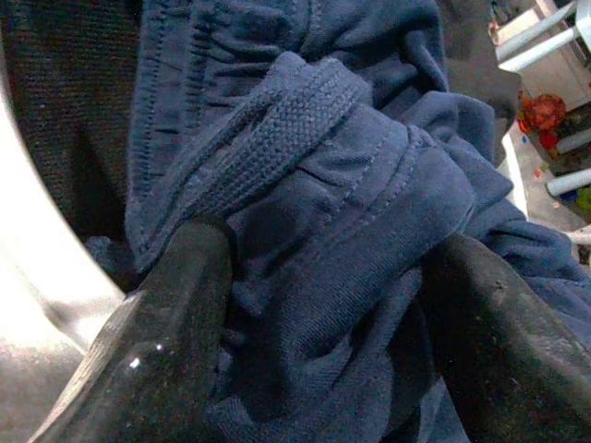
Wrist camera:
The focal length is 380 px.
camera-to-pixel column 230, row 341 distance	9 cm
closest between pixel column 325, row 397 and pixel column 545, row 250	pixel column 325, row 397
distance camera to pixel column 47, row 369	56 cm
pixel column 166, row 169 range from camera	11 cm
